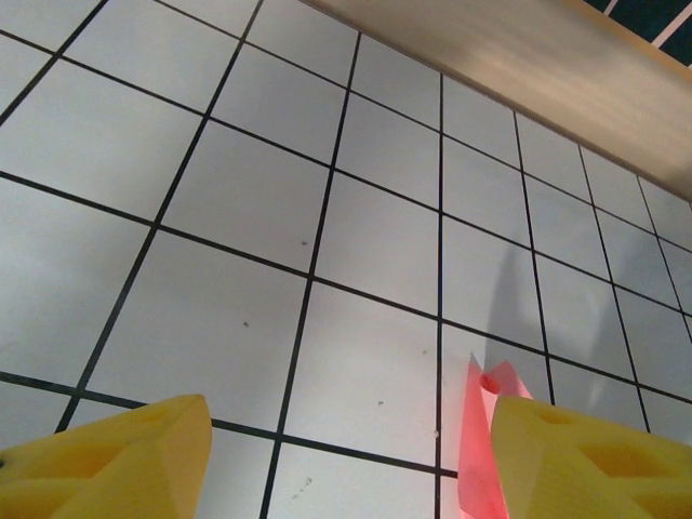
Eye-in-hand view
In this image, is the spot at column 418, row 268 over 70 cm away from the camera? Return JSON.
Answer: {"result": false}
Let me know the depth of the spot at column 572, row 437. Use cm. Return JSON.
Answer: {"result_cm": 7.1}
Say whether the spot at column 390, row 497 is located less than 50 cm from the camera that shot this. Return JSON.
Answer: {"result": true}
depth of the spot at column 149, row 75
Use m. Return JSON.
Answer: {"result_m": 0.304}
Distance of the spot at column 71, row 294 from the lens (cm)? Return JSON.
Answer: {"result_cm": 21.8}
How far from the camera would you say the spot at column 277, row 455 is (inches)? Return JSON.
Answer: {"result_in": 8.7}
